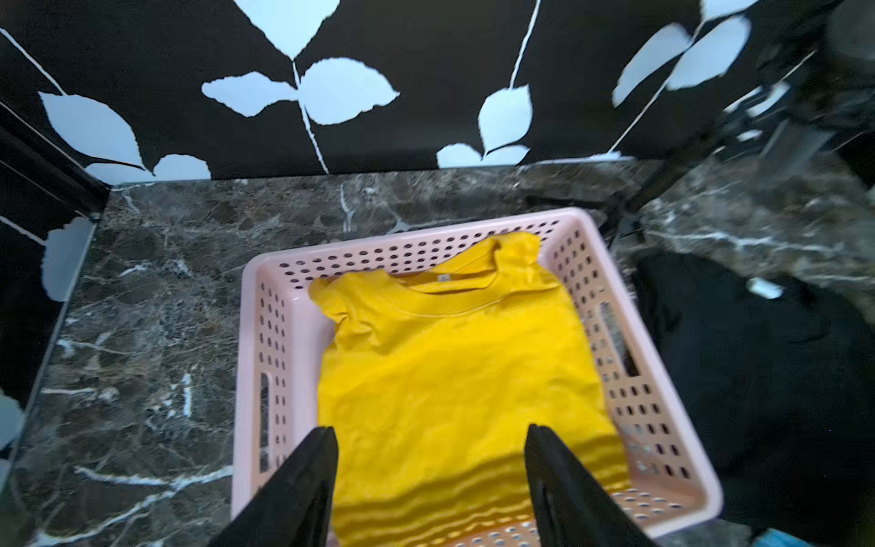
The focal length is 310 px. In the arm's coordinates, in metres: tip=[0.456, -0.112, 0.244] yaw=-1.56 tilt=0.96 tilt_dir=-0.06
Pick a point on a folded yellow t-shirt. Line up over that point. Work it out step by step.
Folded yellow t-shirt: pixel (450, 369)
Spot straight below the gripper: (409, 440)
Offset right in the picture ≈ 0.040 m
Offset up in the picture ≈ 0.060 m
Picture right, in the arm's axes = (cos(yaw), sin(yaw)) = (cos(-1.56), sin(-1.56)) = (0.011, -1.000)
Picture up, in the arm's axes = (-sin(yaw), cos(yaw)) = (1.000, 0.011)
Move = offset right * picture right + offset up * picture up = 0.040 * (0.011, -1.000) + 0.060 * (1.000, 0.011) = (0.060, -0.039) m
Target = tip + move = (0.456, -0.112) + (0.060, -0.039) = (0.516, -0.151) m
Length of the move = sqrt(0.060^2 + (-0.039)^2) = 0.072 m
Already lined up (within 0.02 m)? 0.072 >= 0.02, so no
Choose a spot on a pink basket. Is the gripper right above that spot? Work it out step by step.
Pink basket: pixel (251, 332)
Spot straight below the gripper: (409, 440)
Offset right in the picture ≈ -0.130 m
Offset up in the picture ≈ 0.072 m
Picture right, in the arm's axes = (cos(yaw), sin(yaw)) = (cos(-1.56), sin(-1.56)) = (0.011, -1.000)
Picture up, in the arm's axes = (-sin(yaw), cos(yaw)) = (1.000, 0.011)
Move = offset right * picture right + offset up * picture up = -0.130 * (0.011, -1.000) + 0.072 * (1.000, 0.011) = (0.071, 0.131) m
Target = tip + move = (0.456, -0.112) + (0.071, 0.131) = (0.527, 0.019) m
Length of the move = sqrt(0.071^2 + 0.131^2) = 0.149 m
Lined up (within 0.02 m)? 0.149 >= 0.02, so no
